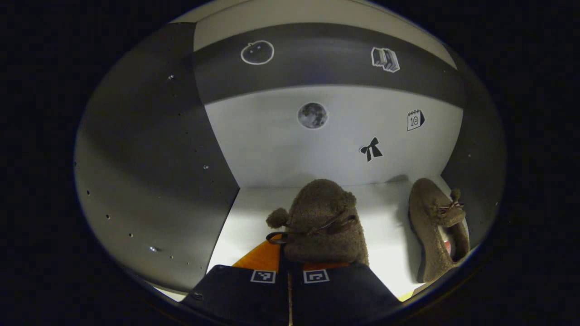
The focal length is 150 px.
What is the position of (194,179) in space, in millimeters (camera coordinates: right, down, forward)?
(-129, 23, 166)

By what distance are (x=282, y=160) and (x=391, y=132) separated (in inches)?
7.37

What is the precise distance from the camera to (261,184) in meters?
0.279

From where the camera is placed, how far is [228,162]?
249 millimetres

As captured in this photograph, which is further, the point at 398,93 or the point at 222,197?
the point at 222,197

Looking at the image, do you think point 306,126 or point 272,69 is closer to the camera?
point 272,69

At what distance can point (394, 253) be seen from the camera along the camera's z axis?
12.5 centimetres

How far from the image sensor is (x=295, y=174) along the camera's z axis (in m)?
0.253

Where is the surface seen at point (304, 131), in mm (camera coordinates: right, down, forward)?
(22, -54, 200)

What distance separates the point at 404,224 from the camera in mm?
160

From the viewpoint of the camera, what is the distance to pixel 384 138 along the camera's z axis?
0.623 ft

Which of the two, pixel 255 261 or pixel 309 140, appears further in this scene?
pixel 309 140

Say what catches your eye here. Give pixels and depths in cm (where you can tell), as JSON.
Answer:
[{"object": "white bottom shelf", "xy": [254, 217], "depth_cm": 22.3}, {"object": "fuzzy brown shoe", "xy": [324, 221]}]

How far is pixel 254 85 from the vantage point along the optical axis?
158 mm

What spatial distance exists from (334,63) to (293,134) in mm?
127

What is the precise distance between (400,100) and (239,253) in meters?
0.343

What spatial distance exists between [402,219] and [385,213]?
0.036 m

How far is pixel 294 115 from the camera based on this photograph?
18.5cm
